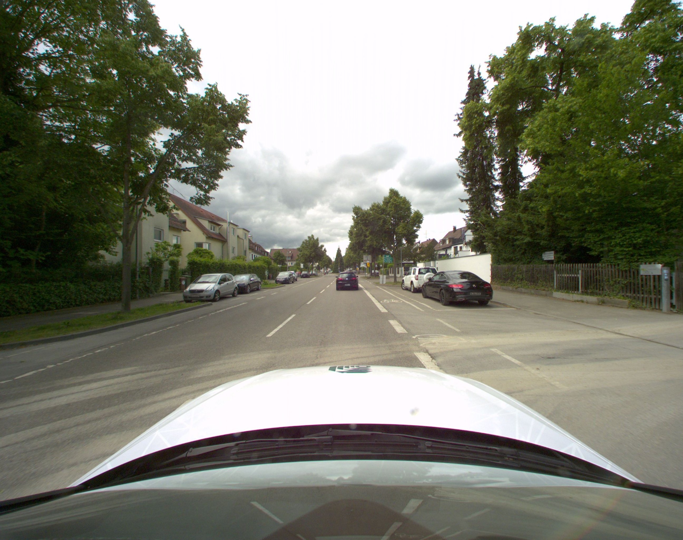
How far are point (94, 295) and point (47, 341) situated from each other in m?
7.65

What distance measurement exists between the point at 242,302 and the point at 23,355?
8.23 m

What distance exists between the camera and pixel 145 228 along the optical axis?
2011cm

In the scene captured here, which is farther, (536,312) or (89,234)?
(89,234)

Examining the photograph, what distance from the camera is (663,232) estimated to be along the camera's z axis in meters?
9.04

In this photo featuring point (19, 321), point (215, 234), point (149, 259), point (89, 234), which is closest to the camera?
point (19, 321)

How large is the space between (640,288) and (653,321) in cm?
220

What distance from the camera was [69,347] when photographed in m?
5.60

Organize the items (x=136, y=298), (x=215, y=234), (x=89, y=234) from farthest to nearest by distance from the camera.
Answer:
(x=215, y=234) → (x=136, y=298) → (x=89, y=234)

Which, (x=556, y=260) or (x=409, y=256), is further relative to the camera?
(x=409, y=256)

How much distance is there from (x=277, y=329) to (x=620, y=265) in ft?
35.9

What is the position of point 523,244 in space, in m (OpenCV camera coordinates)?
(8.57, -1.14, 12.34)

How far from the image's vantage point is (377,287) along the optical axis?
2236cm

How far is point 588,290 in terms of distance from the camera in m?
9.52

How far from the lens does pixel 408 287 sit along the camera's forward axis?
17563 mm

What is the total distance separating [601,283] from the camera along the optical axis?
898 cm

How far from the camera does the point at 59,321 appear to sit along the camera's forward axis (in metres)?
8.51

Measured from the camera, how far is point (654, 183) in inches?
297

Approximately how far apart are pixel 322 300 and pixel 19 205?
11633mm

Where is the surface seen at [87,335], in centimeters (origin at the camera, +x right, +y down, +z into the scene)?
(-668, 170, 658)

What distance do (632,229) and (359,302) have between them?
9.61 meters

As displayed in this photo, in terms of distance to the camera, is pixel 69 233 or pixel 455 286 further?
pixel 69 233

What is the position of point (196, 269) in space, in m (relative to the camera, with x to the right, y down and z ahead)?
(-11.81, 0.11, 20.19)
